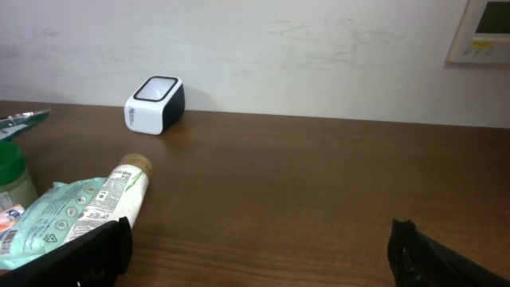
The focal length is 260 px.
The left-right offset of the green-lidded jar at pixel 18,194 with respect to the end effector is 27.8 centimetres left.
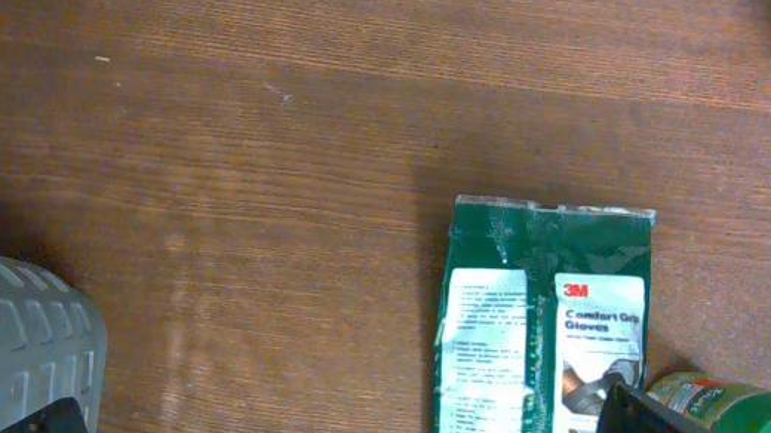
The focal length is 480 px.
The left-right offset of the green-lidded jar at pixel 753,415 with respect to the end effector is 20.6 centimetres right.
